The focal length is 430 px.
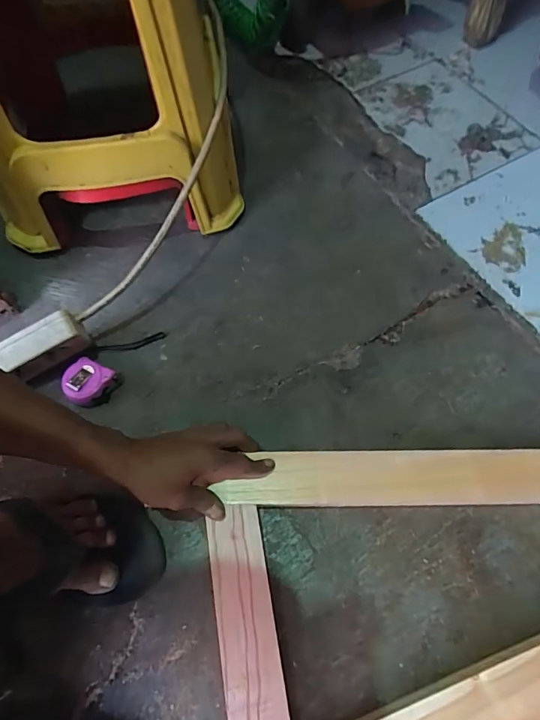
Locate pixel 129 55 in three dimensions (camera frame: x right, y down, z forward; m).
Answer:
(-0.236, -0.512, 0.724)

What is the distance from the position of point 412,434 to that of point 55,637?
0.459 m

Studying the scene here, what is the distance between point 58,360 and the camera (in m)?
0.573

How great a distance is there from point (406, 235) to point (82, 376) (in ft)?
1.718

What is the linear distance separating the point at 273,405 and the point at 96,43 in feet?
2.207

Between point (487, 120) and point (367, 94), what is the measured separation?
0.227 m

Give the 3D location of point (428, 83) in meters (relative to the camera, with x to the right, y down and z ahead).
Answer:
(0.309, -0.539, 0.840)

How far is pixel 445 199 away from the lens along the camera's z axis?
70.9 centimetres

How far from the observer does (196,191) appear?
1.962 ft

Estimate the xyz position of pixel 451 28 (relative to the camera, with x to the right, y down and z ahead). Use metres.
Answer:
(0.387, -0.706, 0.916)

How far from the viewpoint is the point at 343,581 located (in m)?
0.473

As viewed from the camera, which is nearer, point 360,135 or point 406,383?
point 406,383

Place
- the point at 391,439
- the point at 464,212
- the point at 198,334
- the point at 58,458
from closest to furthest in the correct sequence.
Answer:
the point at 58,458
the point at 391,439
the point at 198,334
the point at 464,212

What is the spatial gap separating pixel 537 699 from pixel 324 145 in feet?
2.658

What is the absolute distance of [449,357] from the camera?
1.928 feet

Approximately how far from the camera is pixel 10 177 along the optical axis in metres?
0.551

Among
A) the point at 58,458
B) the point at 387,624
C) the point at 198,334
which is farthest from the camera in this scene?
the point at 198,334

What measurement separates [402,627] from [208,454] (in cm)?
27.3

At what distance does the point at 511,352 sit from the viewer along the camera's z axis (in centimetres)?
59.5

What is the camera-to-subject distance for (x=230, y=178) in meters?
0.641

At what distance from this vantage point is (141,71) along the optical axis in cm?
74.3

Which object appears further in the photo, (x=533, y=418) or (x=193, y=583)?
(x=533, y=418)

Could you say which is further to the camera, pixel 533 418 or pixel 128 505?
pixel 533 418
